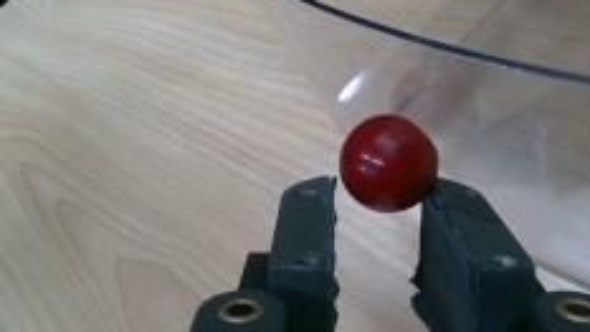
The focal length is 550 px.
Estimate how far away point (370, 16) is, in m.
0.216
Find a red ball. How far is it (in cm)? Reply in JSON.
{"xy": [388, 166], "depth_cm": 9.3}
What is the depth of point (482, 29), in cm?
18.6
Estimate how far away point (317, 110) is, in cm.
19.8
